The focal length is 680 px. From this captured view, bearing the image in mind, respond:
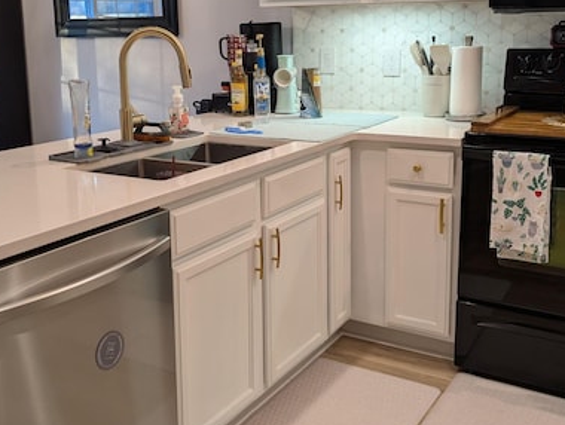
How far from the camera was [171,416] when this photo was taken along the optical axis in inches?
72.0

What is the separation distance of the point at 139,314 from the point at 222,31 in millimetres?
2254

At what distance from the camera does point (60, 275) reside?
142 cm

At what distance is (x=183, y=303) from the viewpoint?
1.83 m

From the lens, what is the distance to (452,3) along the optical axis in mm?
2894

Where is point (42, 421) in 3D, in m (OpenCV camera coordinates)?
(-0.50, 0.43, 1.42)

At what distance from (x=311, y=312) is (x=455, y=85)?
1.11m

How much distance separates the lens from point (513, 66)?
8.99ft

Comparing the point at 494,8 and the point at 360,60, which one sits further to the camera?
the point at 360,60

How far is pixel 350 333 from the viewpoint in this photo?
298cm

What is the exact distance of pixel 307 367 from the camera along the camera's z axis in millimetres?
2713

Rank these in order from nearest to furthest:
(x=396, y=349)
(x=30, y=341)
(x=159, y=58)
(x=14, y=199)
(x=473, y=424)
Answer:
(x=30, y=341) < (x=14, y=199) < (x=473, y=424) < (x=396, y=349) < (x=159, y=58)

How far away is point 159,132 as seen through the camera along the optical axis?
2.32 meters

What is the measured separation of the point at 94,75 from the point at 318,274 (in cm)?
228

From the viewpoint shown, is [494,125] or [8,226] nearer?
[8,226]

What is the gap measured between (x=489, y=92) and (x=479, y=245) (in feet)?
2.59

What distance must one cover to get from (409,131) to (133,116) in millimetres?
1062

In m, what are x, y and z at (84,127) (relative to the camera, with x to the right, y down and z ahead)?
(-0.61, -0.26, 2.07)

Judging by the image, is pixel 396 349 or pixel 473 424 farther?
pixel 396 349

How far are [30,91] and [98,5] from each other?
885 mm

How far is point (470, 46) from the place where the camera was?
275cm

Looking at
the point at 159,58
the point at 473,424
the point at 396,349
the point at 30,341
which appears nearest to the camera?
the point at 30,341

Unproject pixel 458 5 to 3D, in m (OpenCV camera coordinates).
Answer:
(0.76, -0.89, 2.88)
